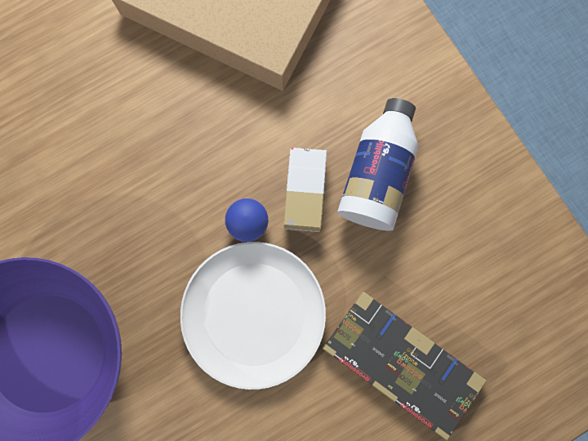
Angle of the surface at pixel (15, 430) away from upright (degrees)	36°
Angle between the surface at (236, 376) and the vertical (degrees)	55°
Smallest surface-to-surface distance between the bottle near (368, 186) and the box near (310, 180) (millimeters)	15 mm
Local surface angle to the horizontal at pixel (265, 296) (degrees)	0°
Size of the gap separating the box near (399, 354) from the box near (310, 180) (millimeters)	74 mm
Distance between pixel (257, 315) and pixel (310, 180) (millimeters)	144 mm
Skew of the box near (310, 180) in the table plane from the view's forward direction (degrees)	7°
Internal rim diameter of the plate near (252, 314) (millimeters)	137 mm
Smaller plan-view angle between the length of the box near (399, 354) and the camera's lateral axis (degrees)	36°
